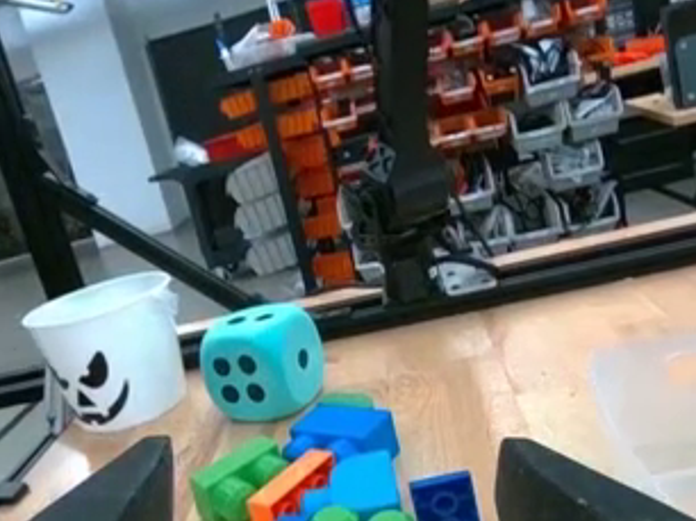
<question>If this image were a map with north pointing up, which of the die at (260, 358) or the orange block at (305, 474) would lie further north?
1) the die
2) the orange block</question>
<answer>1</answer>
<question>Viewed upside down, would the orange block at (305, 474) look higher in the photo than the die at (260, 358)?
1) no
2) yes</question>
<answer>2</answer>
